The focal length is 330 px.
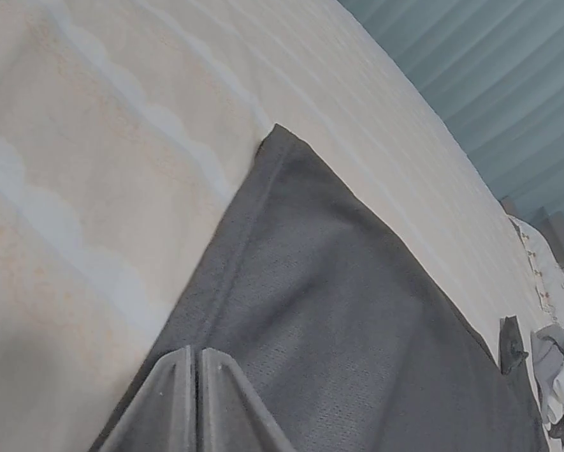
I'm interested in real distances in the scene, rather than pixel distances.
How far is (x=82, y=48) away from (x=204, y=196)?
9.6cm

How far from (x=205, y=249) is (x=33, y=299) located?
70mm

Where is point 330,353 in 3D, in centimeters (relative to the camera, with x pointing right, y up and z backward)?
(2.4, -5.9, -15.5)

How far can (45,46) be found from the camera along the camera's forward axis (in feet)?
0.361

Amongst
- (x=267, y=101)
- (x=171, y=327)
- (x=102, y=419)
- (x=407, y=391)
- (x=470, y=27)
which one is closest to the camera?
(x=102, y=419)

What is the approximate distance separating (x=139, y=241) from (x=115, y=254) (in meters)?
0.011

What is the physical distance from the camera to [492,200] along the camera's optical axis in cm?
118.4

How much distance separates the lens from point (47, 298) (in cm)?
8.1

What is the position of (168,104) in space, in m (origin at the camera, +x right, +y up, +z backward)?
(-0.057, 0.062, -0.155)

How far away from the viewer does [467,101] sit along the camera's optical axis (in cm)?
142.3

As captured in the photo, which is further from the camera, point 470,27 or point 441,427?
point 470,27

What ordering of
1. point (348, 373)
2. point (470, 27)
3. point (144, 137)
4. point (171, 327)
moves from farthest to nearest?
point (470, 27) > point (348, 373) > point (144, 137) > point (171, 327)

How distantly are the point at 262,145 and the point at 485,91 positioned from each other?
161.1cm

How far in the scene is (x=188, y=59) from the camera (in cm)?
18.8

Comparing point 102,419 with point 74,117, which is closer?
point 102,419

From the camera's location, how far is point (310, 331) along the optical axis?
0.493ft

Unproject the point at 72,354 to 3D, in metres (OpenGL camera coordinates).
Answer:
(-0.059, -0.040, -0.081)

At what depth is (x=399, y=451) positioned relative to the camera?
0.564ft

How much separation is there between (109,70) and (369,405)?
211mm

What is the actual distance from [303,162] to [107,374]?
153 millimetres

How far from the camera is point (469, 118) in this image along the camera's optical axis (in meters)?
1.468

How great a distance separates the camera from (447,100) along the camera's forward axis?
4.733 feet
